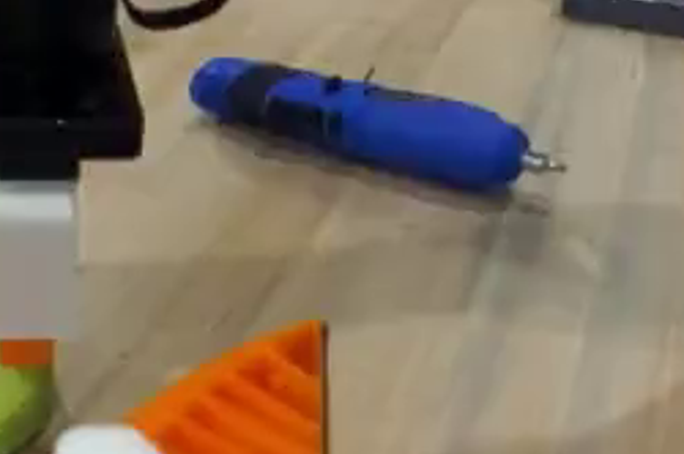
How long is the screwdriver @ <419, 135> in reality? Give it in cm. approximately 22.6 centimetres
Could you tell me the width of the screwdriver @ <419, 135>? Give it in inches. approximately 1.7 inches
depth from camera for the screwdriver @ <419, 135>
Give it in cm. approximately 54.9 centimetres
